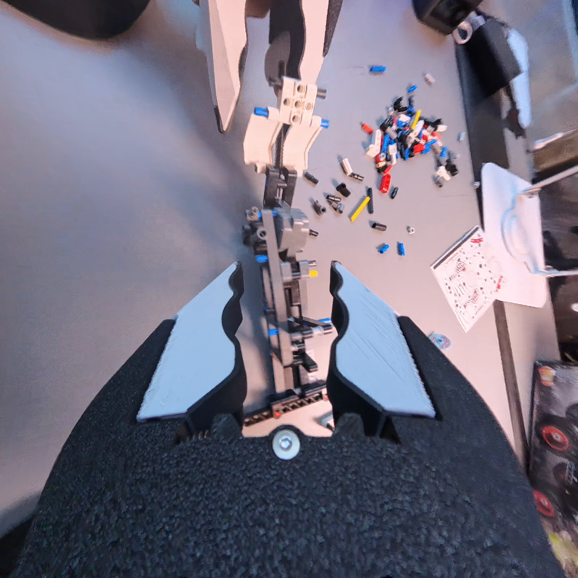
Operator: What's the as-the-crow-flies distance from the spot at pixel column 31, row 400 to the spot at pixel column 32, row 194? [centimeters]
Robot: 13.6 cm
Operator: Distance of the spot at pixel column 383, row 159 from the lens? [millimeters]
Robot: 296 mm
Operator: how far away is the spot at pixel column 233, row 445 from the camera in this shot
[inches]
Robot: 2.0 in
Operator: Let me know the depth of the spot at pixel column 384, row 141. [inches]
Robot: 11.8 in
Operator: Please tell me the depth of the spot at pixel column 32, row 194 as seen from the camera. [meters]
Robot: 0.165 m
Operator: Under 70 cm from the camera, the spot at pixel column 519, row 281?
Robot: Yes
